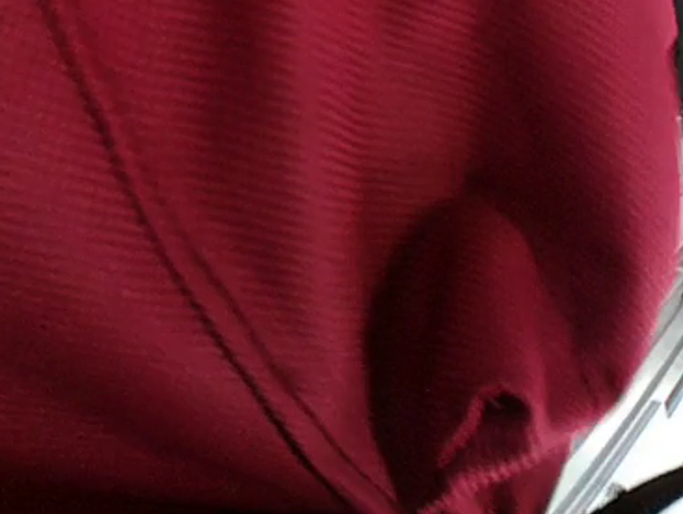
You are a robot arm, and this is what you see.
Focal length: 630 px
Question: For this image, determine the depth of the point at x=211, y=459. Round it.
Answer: 9 cm

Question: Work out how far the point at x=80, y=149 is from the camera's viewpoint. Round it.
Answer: 7 cm

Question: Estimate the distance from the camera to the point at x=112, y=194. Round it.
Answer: 7 cm

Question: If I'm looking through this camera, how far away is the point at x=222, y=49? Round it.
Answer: 7 cm

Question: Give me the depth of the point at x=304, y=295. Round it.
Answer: 8 cm

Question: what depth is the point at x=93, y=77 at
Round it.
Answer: 6 cm

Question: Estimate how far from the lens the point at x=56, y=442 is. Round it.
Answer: 8 cm

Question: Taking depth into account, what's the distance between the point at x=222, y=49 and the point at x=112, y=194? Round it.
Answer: 2 cm

